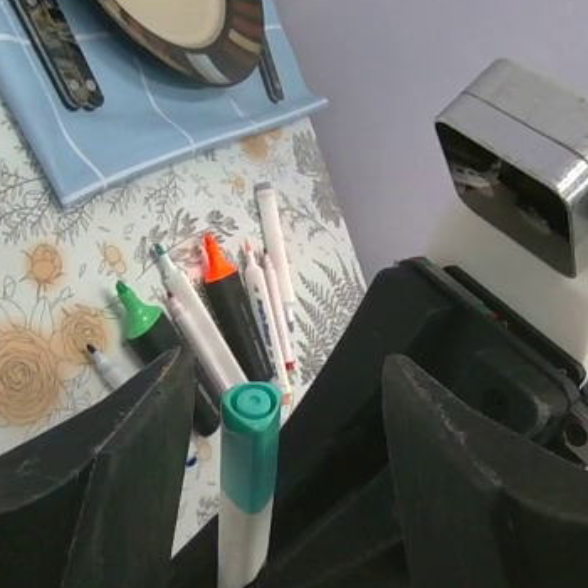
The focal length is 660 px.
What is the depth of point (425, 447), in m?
0.103
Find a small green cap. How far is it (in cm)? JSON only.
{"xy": [143, 313], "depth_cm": 33.9}
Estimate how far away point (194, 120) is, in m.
0.424
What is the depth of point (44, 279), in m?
0.311
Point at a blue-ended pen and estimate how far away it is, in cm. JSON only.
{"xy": [247, 405], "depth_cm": 13.0}
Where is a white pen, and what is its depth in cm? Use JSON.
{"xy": [113, 368], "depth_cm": 32.4}
